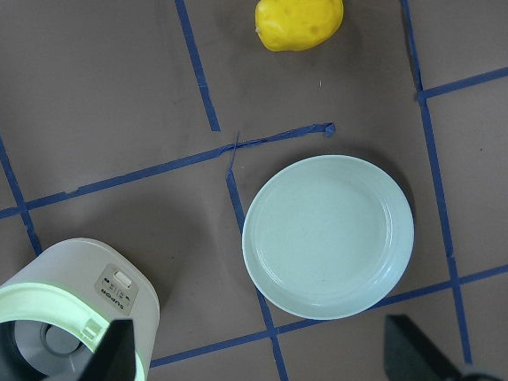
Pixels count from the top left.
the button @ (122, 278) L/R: left
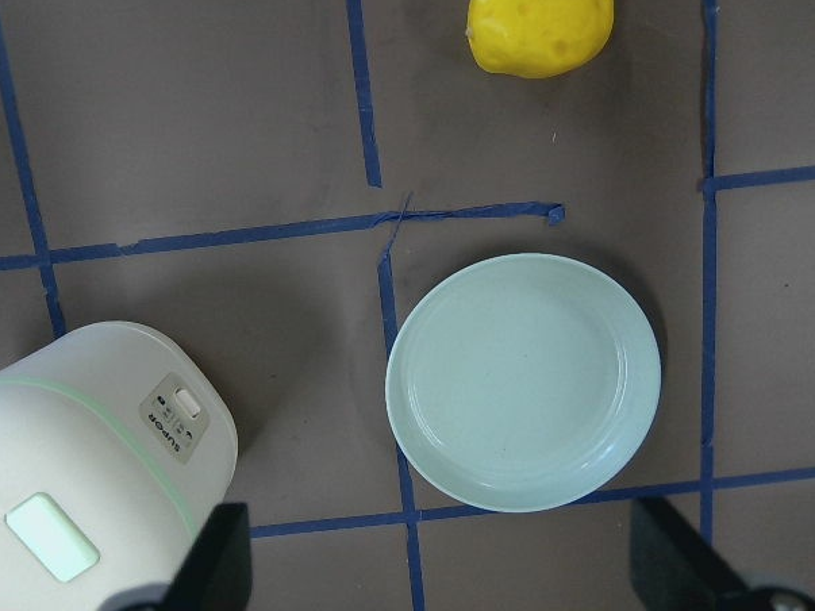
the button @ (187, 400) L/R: left
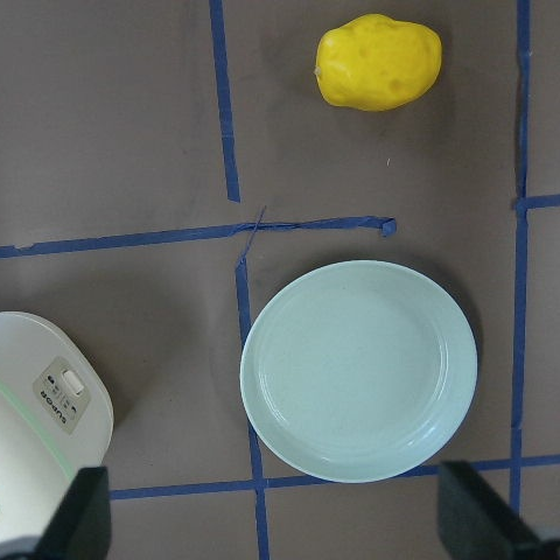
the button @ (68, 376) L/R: left
